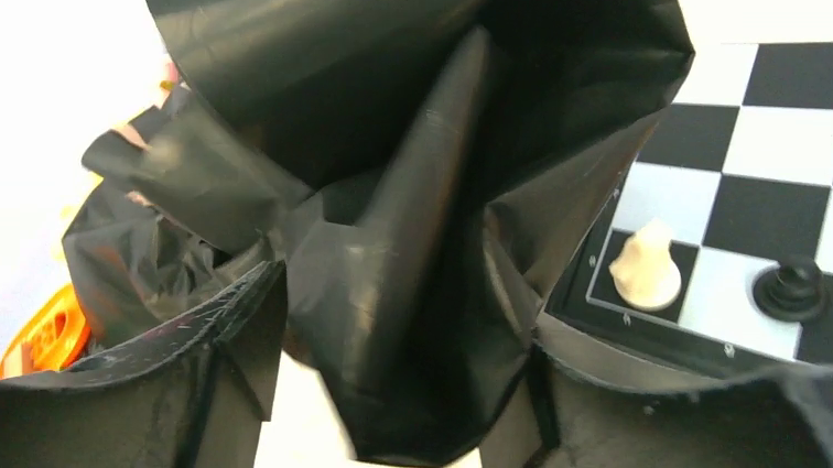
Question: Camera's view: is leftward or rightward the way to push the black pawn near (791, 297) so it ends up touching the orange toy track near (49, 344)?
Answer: leftward

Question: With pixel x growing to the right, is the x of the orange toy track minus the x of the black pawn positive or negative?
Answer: negative

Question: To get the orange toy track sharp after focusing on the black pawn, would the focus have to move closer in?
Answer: no

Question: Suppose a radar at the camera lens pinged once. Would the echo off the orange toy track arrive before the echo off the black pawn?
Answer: no

